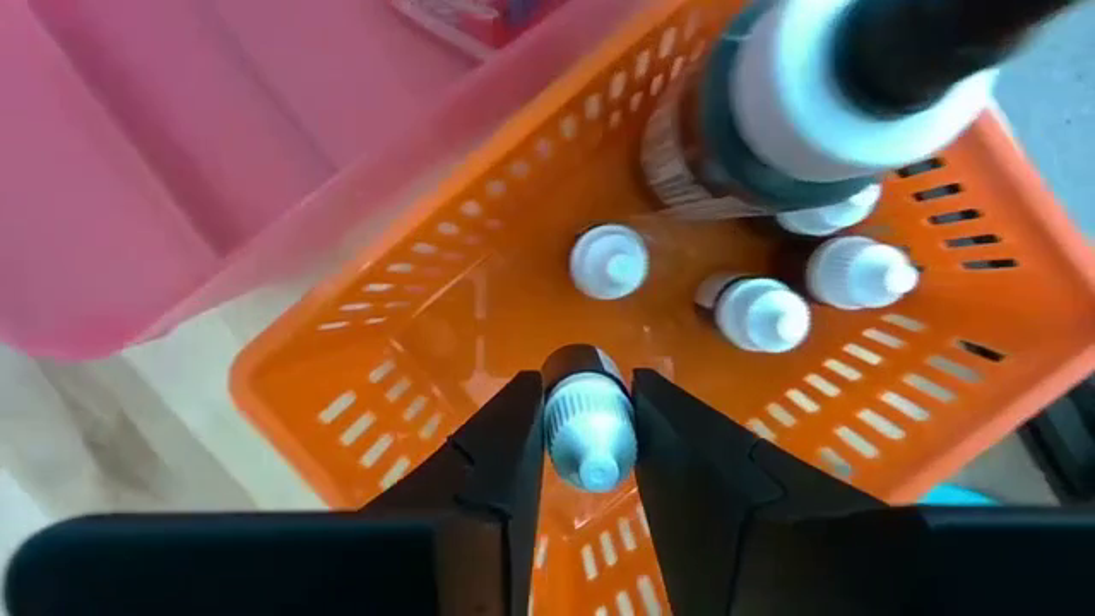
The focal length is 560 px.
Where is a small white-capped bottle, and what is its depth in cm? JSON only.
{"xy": [758, 310], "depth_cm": 12.7}
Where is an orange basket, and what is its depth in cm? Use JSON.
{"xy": [911, 382], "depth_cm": 13.6}
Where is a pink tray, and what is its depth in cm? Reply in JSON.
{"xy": [223, 122], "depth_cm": 16.4}
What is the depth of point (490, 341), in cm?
16.9
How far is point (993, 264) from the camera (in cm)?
12.8
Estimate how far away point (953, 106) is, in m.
0.07
